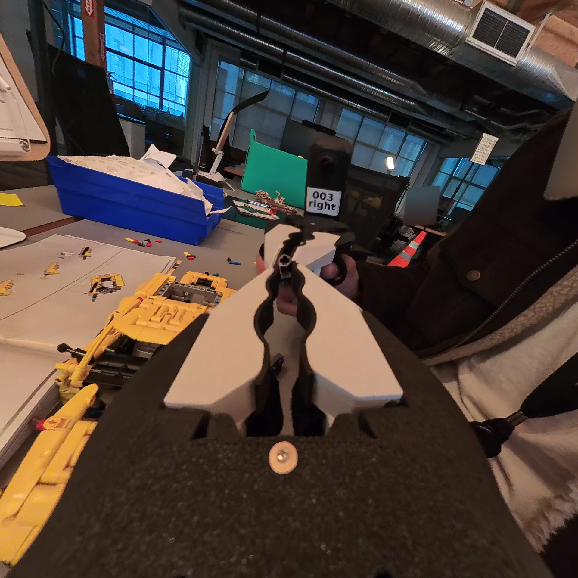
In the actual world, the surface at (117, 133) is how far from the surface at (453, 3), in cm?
approximately 374.6 cm
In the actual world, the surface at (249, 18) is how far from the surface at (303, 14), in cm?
approximately 92.2 cm
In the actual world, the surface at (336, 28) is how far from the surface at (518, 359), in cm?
approximately 567.8 cm
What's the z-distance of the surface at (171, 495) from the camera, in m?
approximately 0.045 m
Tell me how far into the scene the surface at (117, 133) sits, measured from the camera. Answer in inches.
approximately 51.4 in
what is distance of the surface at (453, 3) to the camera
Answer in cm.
approximately 261.7 cm
